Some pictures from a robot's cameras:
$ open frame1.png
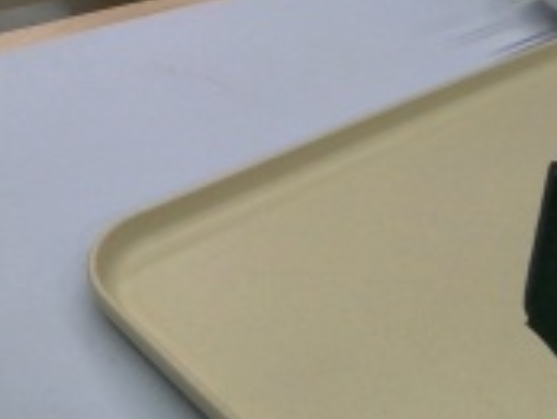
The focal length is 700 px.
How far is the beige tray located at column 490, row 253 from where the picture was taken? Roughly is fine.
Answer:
27 centimetres
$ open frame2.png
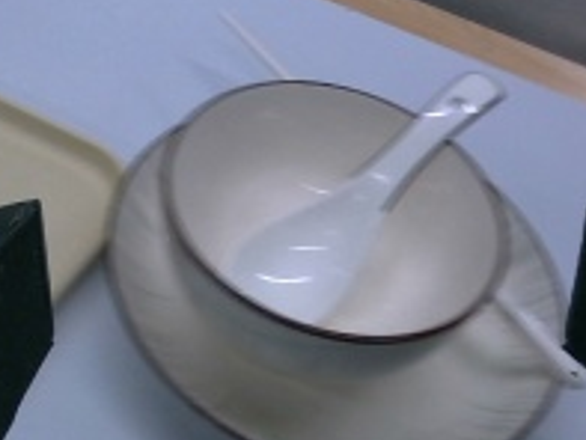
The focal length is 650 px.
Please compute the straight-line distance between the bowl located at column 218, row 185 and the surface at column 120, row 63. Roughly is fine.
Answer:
14 centimetres
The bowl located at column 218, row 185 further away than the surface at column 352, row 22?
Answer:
nope
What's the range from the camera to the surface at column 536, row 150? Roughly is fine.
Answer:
38 centimetres
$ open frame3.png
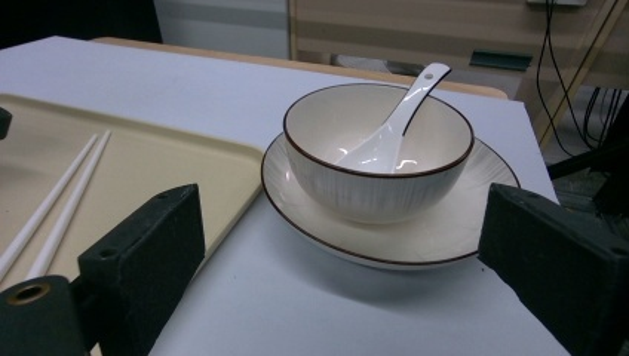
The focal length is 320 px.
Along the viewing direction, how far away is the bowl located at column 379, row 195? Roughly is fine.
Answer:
16 centimetres
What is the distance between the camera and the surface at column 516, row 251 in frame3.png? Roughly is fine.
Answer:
8 centimetres
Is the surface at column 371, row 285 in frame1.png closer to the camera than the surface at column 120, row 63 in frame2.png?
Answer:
yep
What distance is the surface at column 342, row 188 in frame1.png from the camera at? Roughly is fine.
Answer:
30 centimetres
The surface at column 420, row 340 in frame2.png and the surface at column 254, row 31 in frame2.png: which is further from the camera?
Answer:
the surface at column 254, row 31 in frame2.png
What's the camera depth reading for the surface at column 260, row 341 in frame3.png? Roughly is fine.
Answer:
16 centimetres
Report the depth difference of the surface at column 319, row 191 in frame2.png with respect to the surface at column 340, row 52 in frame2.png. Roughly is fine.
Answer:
-14 centimetres
